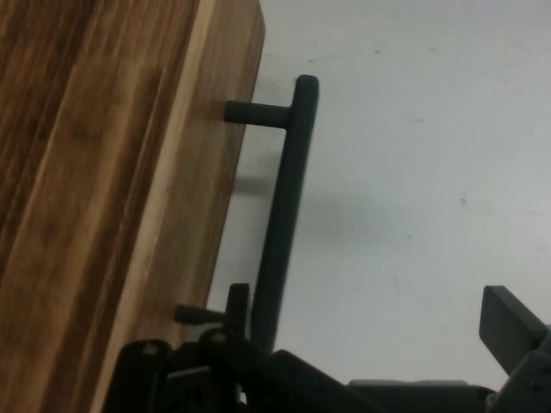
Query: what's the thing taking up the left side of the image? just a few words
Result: a brown wooden drawer or box
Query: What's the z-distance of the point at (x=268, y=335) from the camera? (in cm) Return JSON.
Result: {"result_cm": 26}
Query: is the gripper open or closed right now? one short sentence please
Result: the gripper is open, with its two fingers spread well apart.
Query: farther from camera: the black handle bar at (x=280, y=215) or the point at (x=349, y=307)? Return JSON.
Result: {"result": "point at (x=349, y=307)"}
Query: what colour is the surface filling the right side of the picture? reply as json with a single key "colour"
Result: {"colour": "light grey"}
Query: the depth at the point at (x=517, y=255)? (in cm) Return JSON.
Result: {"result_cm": 34}
